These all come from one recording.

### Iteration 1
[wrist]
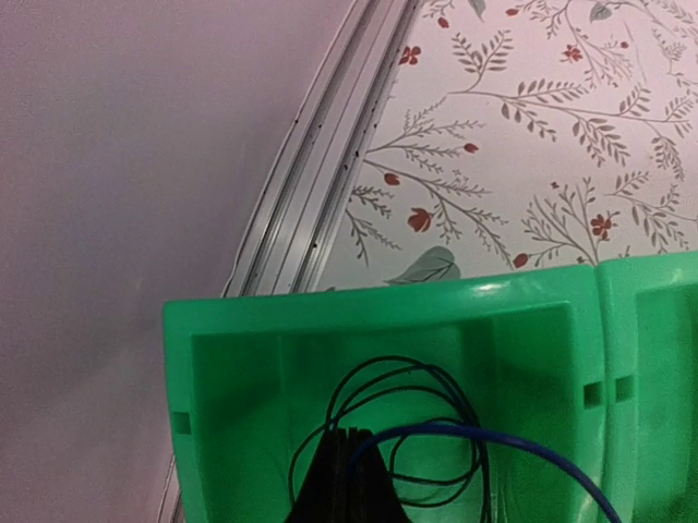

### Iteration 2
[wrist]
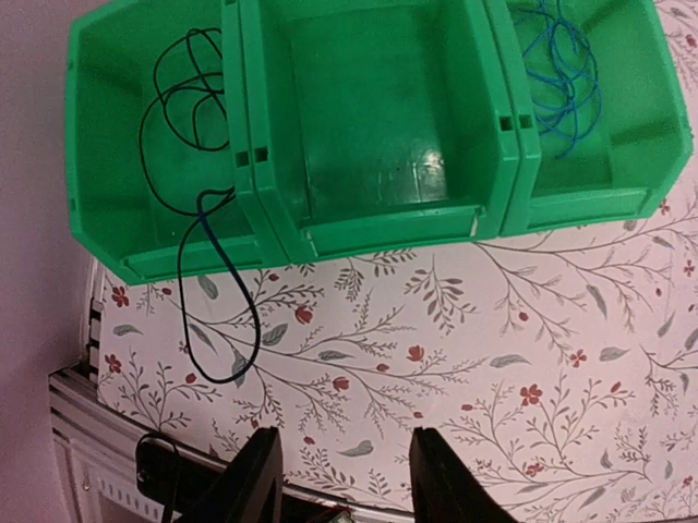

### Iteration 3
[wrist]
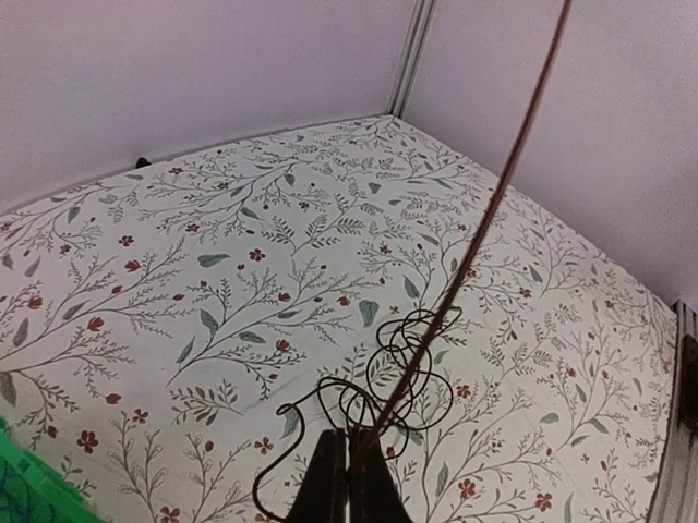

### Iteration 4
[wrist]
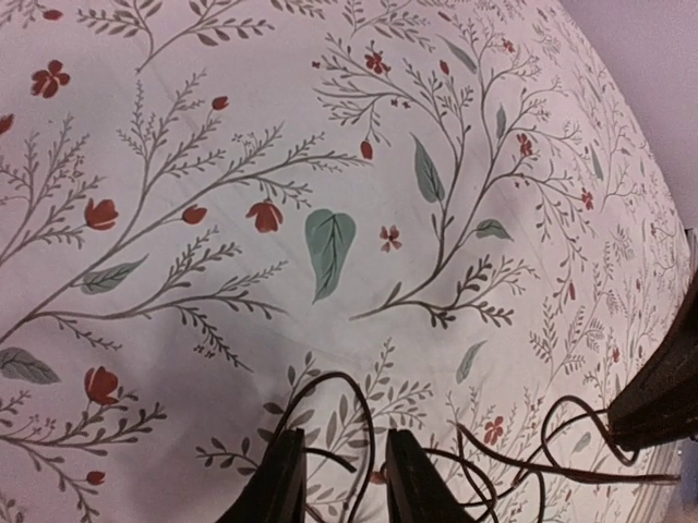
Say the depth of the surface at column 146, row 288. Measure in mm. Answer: 103
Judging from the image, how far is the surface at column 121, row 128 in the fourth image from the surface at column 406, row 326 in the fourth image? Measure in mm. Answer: 128
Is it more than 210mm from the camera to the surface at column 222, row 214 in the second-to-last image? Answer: Yep.
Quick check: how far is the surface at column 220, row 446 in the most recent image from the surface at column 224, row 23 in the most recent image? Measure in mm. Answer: 162
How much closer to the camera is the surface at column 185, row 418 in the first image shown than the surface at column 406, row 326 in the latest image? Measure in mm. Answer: 50
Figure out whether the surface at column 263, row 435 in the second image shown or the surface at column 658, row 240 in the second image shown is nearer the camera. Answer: surface at column 263, row 435 in the second image shown
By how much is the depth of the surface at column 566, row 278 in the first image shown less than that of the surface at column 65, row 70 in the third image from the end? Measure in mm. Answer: 127
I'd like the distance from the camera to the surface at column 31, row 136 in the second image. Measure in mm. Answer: 206
